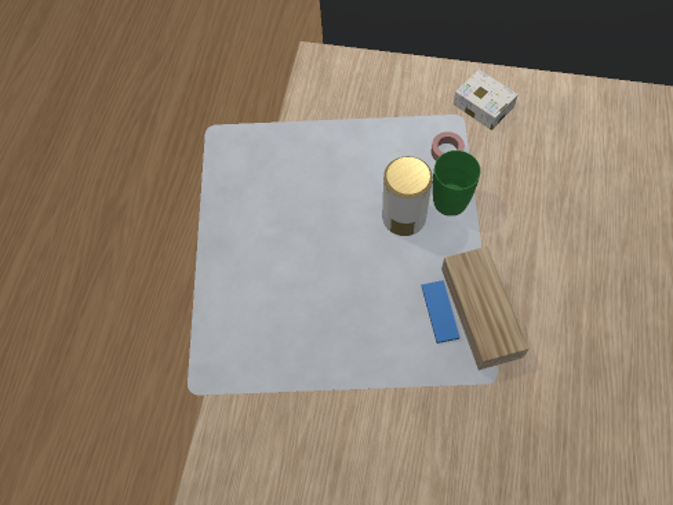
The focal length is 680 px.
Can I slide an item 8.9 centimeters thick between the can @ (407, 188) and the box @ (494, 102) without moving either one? yep
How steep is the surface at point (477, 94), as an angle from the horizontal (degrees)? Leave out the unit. 1
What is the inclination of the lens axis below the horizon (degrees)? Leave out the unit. 65
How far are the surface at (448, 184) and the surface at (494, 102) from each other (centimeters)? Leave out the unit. 15.4
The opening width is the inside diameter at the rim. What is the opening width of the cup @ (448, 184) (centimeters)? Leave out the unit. 6.3
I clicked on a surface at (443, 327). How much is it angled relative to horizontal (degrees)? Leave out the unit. 0
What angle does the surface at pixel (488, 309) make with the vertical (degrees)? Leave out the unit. 90
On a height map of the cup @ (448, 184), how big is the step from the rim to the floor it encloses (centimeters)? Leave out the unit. 8.3
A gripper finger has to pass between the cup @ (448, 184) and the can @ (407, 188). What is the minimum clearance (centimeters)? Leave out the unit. 1.1
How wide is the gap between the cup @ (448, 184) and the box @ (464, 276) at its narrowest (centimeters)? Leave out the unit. 7.2
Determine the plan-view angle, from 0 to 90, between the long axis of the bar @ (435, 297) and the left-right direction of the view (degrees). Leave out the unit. 79
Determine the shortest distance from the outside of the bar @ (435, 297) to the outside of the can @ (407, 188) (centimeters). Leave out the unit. 8.0
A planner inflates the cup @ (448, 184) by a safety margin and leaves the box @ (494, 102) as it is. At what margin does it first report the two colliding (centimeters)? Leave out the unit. 11.7
